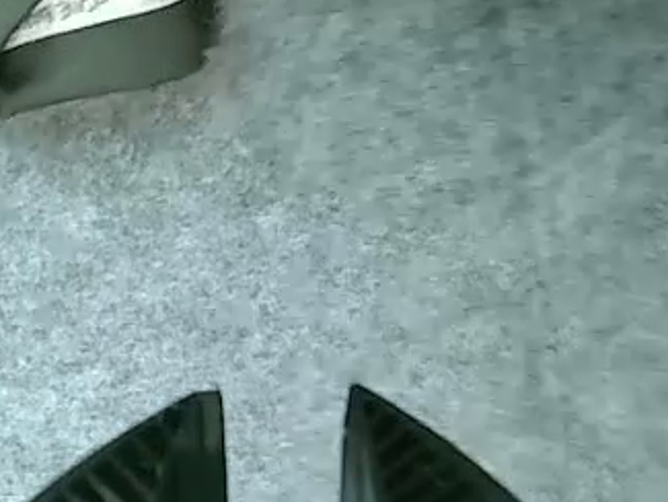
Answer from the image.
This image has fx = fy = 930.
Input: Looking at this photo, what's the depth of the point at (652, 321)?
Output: Its depth is about 0.221 m.
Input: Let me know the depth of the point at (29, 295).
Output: Looks like 0.247 m.
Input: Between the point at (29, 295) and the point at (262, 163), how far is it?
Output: Just about 0.075 m.
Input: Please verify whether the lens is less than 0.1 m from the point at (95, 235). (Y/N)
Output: N.
